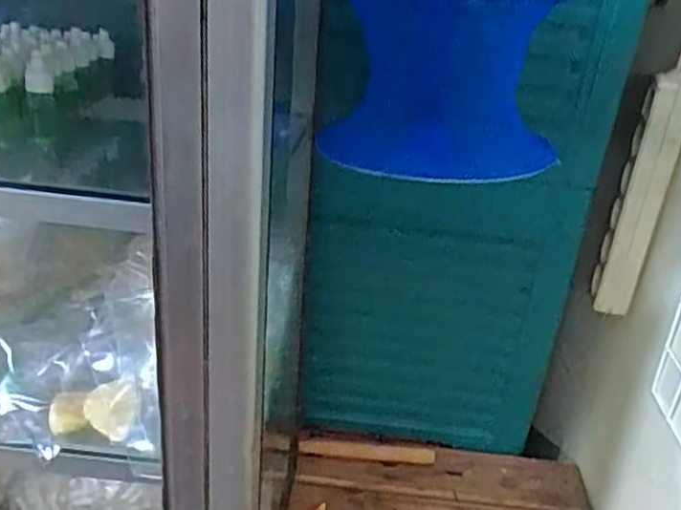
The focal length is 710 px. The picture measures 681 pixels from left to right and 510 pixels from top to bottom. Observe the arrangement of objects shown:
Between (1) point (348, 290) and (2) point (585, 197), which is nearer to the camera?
(2) point (585, 197)

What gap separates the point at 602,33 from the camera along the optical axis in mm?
647

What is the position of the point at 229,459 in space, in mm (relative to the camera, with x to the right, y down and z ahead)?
(-77, 143, 497)

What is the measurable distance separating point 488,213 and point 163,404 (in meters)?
0.426

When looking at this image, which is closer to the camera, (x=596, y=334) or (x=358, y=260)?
(x=358, y=260)

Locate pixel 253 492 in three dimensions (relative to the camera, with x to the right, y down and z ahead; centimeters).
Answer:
(-6.2, 17.2, 51.5)

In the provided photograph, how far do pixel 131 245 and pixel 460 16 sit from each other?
1.114ft

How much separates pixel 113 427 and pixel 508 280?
0.476 m

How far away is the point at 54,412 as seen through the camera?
1.794 feet

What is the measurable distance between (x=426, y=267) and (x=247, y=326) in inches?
16.26

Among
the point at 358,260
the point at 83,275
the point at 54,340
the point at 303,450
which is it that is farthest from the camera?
the point at 303,450

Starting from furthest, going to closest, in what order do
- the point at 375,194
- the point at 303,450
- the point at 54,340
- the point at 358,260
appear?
1. the point at 303,450
2. the point at 358,260
3. the point at 375,194
4. the point at 54,340

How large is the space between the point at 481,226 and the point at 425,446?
0.318 m

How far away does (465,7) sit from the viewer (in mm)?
562

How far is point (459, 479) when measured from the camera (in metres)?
0.877

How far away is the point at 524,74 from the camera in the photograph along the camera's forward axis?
0.645m

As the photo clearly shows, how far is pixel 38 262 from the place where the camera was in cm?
62.7

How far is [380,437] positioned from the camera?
0.935 m

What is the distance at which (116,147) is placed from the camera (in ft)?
2.237

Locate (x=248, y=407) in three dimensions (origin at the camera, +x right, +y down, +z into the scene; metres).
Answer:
(-0.062, 0.103, 0.481)

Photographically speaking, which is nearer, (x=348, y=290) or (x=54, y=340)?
(x=54, y=340)

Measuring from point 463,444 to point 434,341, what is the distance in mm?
152

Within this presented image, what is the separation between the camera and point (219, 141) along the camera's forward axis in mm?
367
